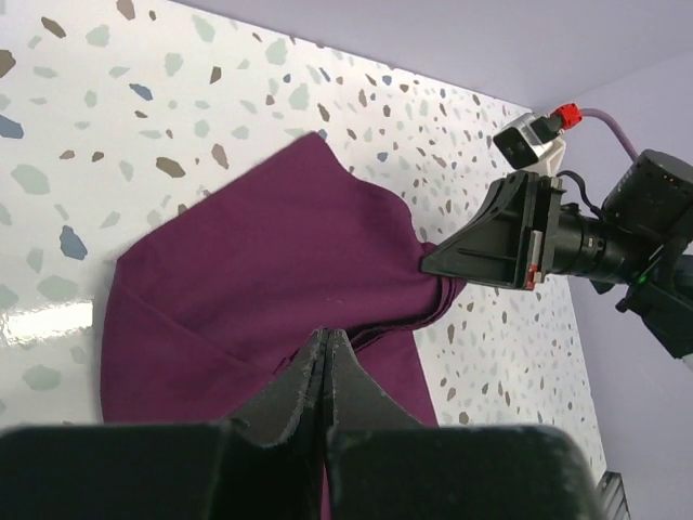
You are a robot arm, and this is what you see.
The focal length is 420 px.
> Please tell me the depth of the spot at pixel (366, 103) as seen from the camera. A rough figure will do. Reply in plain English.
The distance from the camera to the spot at pixel (366, 103) is 47 centimetres.
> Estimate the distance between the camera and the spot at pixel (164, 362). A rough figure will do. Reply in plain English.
The spot at pixel (164, 362) lies at roughly 27 centimetres from the camera.
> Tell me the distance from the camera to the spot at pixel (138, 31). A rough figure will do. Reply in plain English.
The distance between the camera and the spot at pixel (138, 31) comes out to 30 centimetres.
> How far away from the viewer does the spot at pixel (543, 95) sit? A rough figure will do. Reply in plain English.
The spot at pixel (543, 95) lies at roughly 74 centimetres from the camera.
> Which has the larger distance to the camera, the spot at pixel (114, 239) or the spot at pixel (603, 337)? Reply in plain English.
Comparing the spot at pixel (114, 239) with the spot at pixel (603, 337), the object at greater depth is the spot at pixel (603, 337).
